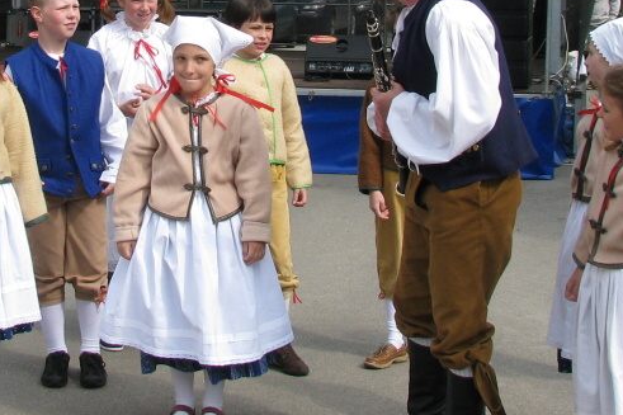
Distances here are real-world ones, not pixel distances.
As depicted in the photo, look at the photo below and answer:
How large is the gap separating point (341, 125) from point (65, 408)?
7064mm

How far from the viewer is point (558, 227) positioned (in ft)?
32.2

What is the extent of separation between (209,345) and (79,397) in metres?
1.08

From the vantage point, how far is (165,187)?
5.14 m

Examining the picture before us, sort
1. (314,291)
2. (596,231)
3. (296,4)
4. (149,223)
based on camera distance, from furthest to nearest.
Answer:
1. (296,4)
2. (314,291)
3. (149,223)
4. (596,231)

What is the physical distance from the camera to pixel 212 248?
5.06m

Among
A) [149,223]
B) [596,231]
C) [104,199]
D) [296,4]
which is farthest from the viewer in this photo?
[296,4]

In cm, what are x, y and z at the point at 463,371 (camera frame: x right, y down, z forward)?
(52, 56, 458)

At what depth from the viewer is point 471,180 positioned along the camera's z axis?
448 cm

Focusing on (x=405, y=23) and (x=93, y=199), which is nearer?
(x=405, y=23)

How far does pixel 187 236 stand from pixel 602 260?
1.60 m

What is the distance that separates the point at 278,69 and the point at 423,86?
1.91m

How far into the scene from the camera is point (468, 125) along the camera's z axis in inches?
168

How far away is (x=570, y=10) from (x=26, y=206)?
8557 millimetres

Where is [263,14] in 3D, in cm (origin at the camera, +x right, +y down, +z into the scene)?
(-22, -89, 614)

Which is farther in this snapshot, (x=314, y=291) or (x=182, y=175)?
(x=314, y=291)

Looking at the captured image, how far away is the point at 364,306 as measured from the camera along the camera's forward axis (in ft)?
24.5

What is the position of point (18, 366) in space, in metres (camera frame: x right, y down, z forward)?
(-1.39, 0.75, 6.25)

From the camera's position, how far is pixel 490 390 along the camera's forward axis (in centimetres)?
452

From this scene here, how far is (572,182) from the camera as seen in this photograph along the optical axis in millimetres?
5170

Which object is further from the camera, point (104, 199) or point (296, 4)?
point (296, 4)

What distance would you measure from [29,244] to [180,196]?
1.16m

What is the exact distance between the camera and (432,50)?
4.37 meters
